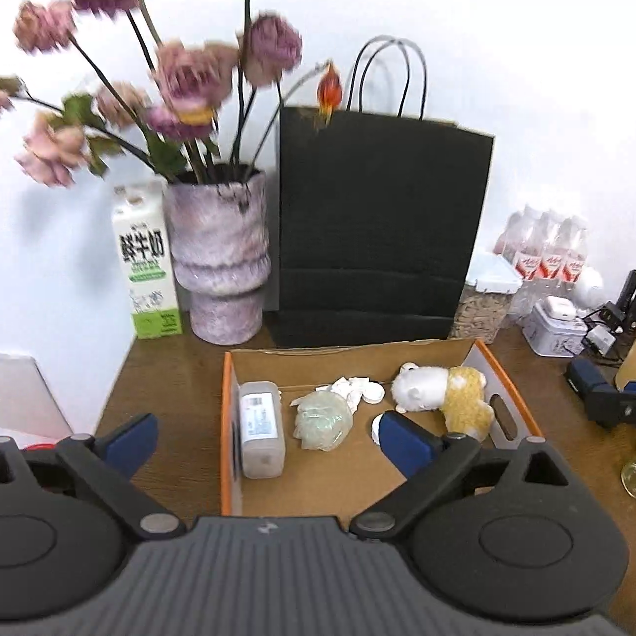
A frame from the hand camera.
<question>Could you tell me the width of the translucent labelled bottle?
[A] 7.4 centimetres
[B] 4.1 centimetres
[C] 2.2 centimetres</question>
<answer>B</answer>
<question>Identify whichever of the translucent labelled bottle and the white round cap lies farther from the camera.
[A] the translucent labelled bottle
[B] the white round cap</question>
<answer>B</answer>
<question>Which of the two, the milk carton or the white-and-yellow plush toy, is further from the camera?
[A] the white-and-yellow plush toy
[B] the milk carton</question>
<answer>B</answer>
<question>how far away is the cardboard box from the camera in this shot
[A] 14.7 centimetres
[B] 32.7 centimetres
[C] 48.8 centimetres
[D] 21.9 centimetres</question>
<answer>B</answer>
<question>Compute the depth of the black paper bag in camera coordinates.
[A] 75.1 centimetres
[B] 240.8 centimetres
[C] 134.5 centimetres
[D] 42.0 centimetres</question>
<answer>D</answer>
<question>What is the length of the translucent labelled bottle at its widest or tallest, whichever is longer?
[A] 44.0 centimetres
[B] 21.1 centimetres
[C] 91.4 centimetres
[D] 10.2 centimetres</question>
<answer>D</answer>
